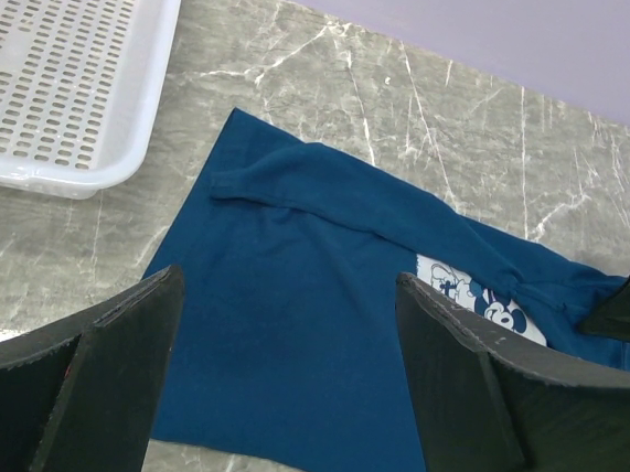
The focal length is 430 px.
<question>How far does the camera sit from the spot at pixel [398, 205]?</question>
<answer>0.498 m</answer>
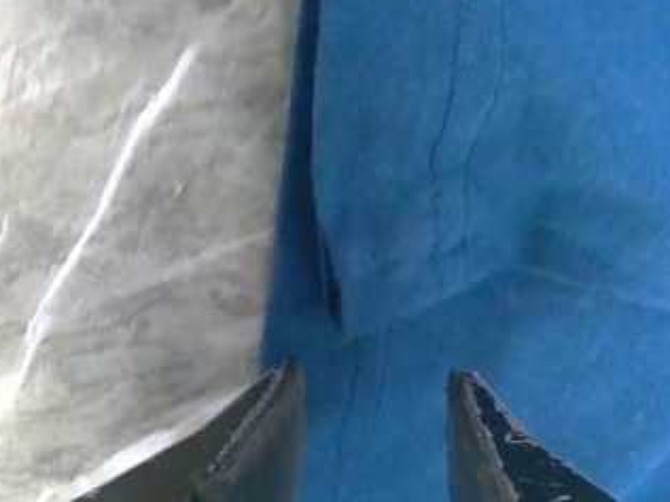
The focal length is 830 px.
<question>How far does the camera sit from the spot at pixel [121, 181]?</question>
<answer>0.125 m</answer>
